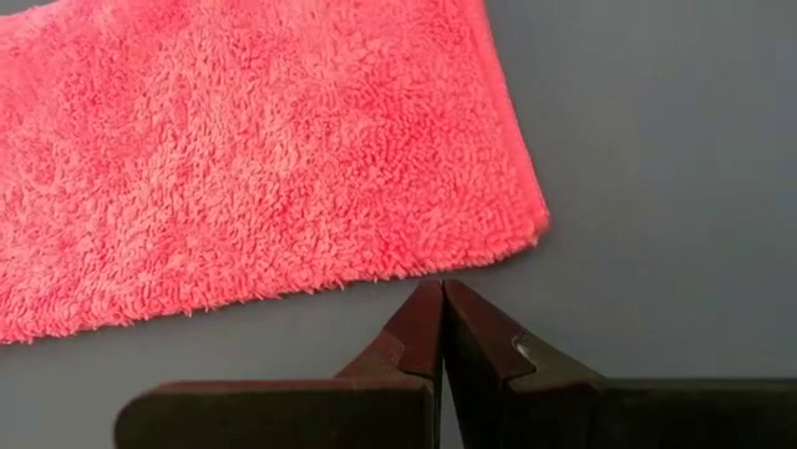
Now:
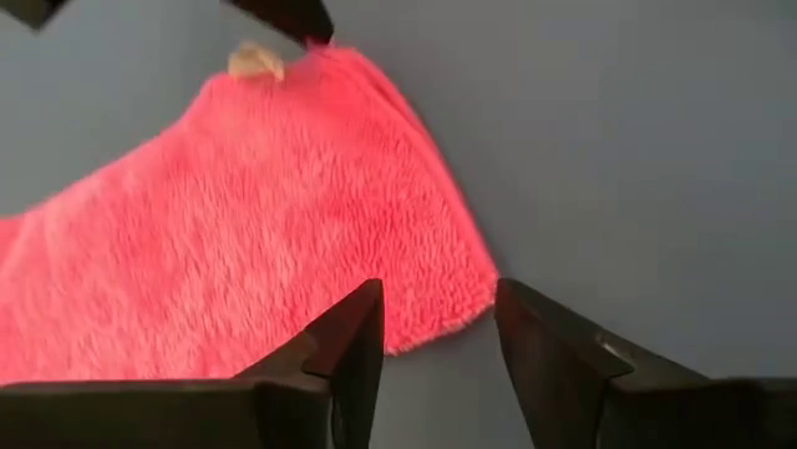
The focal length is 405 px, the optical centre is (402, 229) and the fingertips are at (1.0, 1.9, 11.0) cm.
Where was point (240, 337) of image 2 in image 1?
[216, 225]
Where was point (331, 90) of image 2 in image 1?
out of view
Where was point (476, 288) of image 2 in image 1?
[520, 221]
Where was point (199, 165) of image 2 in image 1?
[200, 18]
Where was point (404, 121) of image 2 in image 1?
[476, 23]
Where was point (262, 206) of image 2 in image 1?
[270, 81]
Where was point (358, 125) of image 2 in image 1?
[422, 13]
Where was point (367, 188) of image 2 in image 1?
[411, 88]
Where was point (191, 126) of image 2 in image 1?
out of view
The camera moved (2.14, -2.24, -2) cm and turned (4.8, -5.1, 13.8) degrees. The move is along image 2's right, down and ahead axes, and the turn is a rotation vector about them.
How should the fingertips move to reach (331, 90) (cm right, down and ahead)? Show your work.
In image 1: out of view, so can't triangulate
Depth by eye: about 17.5 cm
Right of the camera = (x - centre x) * depth / focal length = (331 - 402) * 17.5 / 405 = -3.1 cm
Down from the camera = (y - centre y) * depth / focal length = (90 - 229) * 17.5 / 405 = -6.0 cm
Offset = (right, down, depth) - fingertips = (-3.1, -6.0, 17.5) - (1.0, 1.9, 11.0) = (-4.1, -7.9, 6.5) cm
Is that point where the fingertips would close? no
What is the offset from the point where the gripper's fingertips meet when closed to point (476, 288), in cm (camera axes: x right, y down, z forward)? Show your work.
In image 1: (520, 221)
Lens distortion: small
Corrected for the turn = (520, 221) rotated by (-4.8, 5.1, -13.8) degrees = (558, 222)
Disparity in x = 558 - 476 = 82 px
Pixels from centre = 558 - 402 = 156 px
Depth = (focal length * move right - pixels from centre * move ahead) / disparity = (405 * 2.14 - 156 * (-2)) / 82 = (866.7 - (-312)) / 82 = 1178.7 / 82 = 14.4 cm
Right of the camera = (x - centre x) * depth / focal length = (476 - 402) * 14.4 / 405 = 2.6 cm
Down from the camera = (y - centre y) * depth / focal length = (288 - 229) * 14.4 / 405 = 2.1 cm
Offset = (right, down, depth) - fingertips = (2.6, 2.1, 14.4) - (1.0, 1.9, 11.0) = (1.6, 0.2, 3.4) cm
Is that point where the fingertips would close? no
